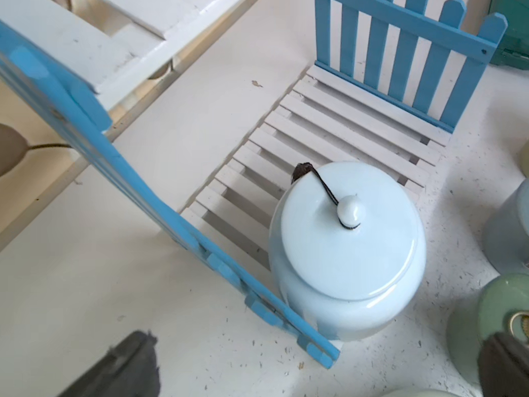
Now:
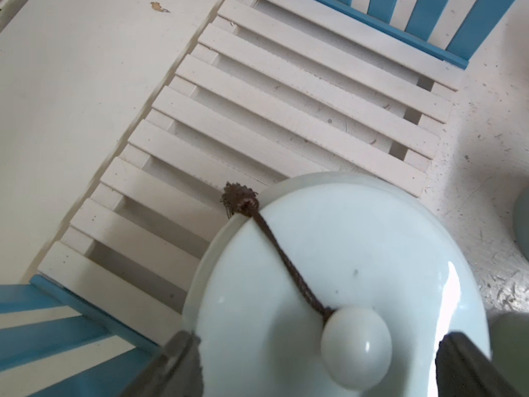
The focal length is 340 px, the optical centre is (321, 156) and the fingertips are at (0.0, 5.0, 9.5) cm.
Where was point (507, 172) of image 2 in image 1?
[480, 204]
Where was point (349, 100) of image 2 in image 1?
[372, 146]
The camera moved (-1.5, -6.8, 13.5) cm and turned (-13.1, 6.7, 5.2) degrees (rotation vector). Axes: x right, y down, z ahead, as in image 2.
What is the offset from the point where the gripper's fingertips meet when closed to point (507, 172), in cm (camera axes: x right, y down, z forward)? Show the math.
In image 1: (480, 204)
Lens distortion: small
With the camera's turn undone = (480, 204) rotated by (13.1, -6.7, -5.2) degrees = (434, 113)
Shift in x = 434 - 507 = -73 px
Pixels from centre = 434 - 321 = 113 px
Depth = (focal length * move right - pixels from centre * move ahead) / shift = (340 * (-1.5) - 113 * 13.5) / (-73) = (-510 - 1525.5) / (-73) = -2035.5 / (-73) = 27.9 cm
Right of the camera = (x - centre x) * depth / focal length = (507 - 321) * 27.9 / 340 = 15.3 cm
Down from the camera = (y - centre y) * depth / focal length = (172 - 156) * 27.9 / 340 = 1.3 cm
From the fingertips = (right, down, depth) - fingertips = (15.3, 1.3, 27.9) - (0.0, 5.0, 9.5) = (15.3, -3.7, 18.4) cm
Between the fingers? no
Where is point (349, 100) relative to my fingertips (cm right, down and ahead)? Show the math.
In image 1: (372, 146)
Lens distortion: small, but non-square pixels can throw off triangulation
Estimated depth ~ 27.2 cm
Right of the camera ~ 2.3 cm
Down from the camera ~ -4.1 cm
From the fingertips = (right, down, depth) - fingertips = (2.3, -4.1, 27.2) - (0.0, 5.0, 9.5) = (2.3, -9.1, 17.7) cm
Between the fingers? no
